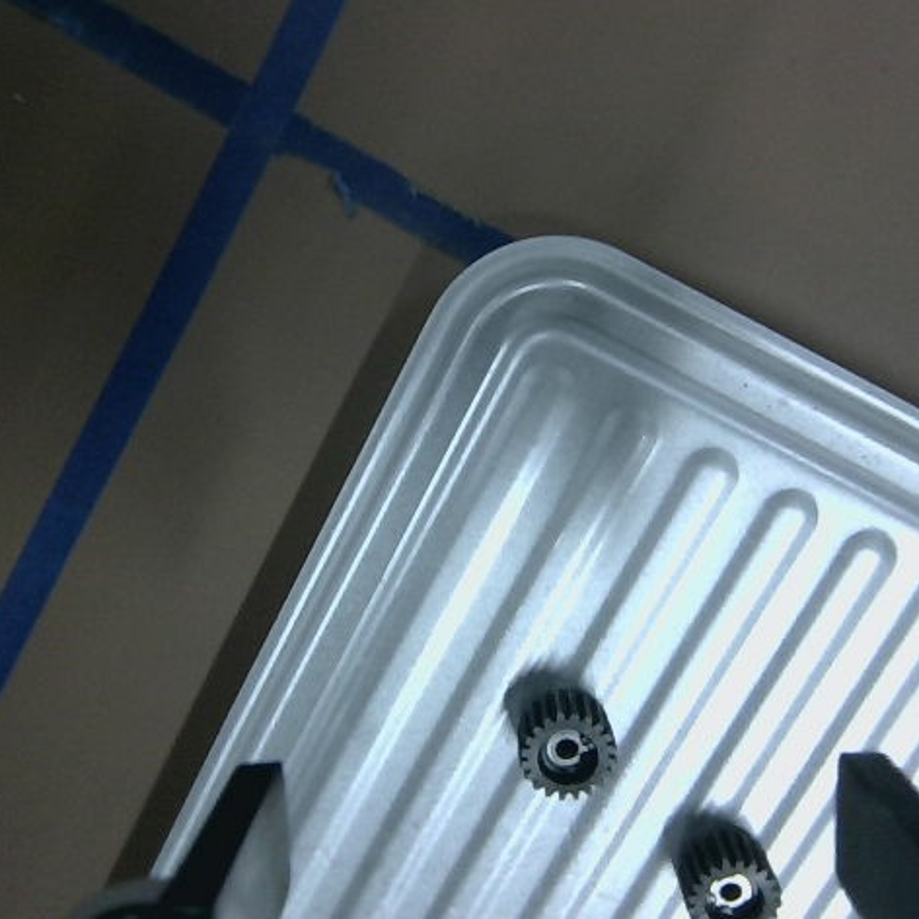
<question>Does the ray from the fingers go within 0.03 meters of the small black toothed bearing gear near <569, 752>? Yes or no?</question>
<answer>yes</answer>
